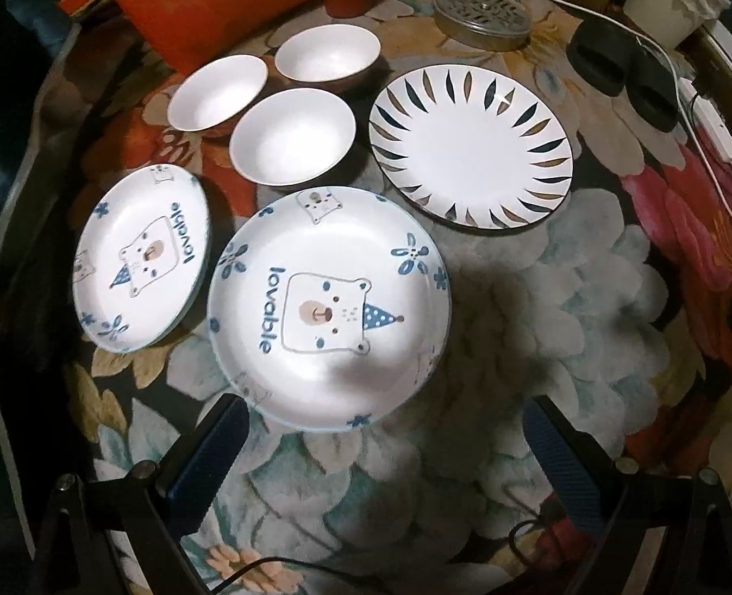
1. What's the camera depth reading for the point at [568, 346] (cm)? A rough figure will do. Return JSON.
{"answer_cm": 26}
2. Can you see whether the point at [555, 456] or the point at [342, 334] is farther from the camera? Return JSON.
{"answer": "point at [342, 334]"}
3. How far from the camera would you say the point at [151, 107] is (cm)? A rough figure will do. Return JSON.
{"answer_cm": 34}
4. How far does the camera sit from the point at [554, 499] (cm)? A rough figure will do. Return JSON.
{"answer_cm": 23}
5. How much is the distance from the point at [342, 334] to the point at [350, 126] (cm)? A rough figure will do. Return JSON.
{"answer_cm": 17}
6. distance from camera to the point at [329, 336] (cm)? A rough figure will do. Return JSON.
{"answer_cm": 26}
